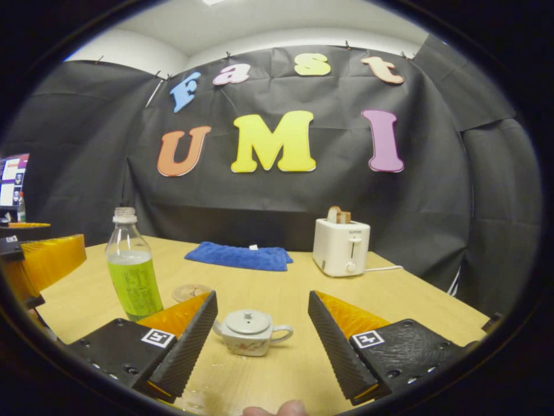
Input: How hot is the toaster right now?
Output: Can't tell from a photo.
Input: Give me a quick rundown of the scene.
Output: A gripper's two jaws with orange inner parts are open around a small pale teapot on a table. Also on the table are a clear bottle with green contents, a folded blue cloth and a white toaster with bread in it. Behind them, colorful letters spelling "Fast UMI" hang on a black backdrop.
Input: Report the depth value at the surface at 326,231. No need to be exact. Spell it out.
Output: Five hundred thirty-four millimetres
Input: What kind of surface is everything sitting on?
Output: A light wood-toned tabletop.
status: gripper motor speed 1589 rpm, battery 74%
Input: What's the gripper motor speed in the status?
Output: The gripper motor speed is 1589 rpm.
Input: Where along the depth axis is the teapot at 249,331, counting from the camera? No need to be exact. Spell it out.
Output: One hundred fifty-three millimetres
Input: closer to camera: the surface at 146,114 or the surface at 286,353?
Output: The surface at 286,353
